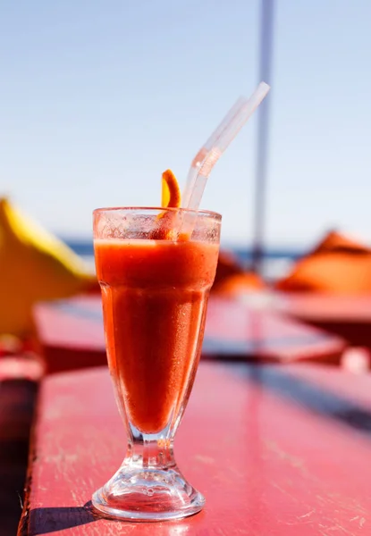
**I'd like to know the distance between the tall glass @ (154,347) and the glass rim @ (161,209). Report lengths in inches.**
3 in

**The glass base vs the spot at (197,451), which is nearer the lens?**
the glass base

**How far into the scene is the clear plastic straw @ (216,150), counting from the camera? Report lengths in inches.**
26 in

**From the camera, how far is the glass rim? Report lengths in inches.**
25 in

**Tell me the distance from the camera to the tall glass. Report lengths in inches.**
25 in

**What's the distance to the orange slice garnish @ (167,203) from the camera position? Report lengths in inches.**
26 in

